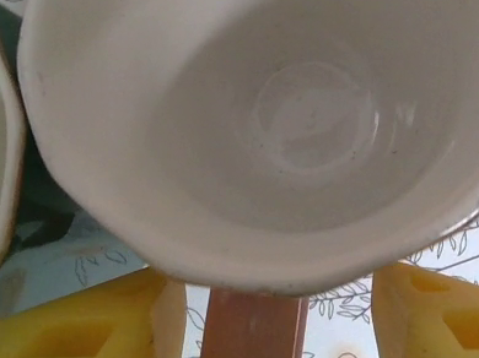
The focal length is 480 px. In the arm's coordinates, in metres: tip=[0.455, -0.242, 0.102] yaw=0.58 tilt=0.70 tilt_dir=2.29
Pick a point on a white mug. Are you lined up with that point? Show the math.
White mug: pixel (285, 75)
Where the gripper would land if it went straight down: (278, 284)
Offset right in the image: about -0.002 m
Offset up in the image: about 0.059 m
Image right, in the arm's axes = (cos(yaw), sin(yaw)) = (cos(0.58), sin(0.58)) = (0.836, 0.548)
Image up, in the arm's axes = (-sin(yaw), cos(yaw)) = (-0.548, 0.836)
Move = offset right * image right + offset up * image up = -0.002 * (0.836, 0.548) + 0.059 * (-0.548, 0.836) = (-0.034, 0.048) m
Goal = tip + move = (0.455, -0.242) + (-0.034, 0.048) = (0.421, -0.194) m
Length of the move = sqrt((-0.034)^2 + 0.048^2) = 0.059 m
Lined up (within 0.02 m)? 0.059 >= 0.02, so no
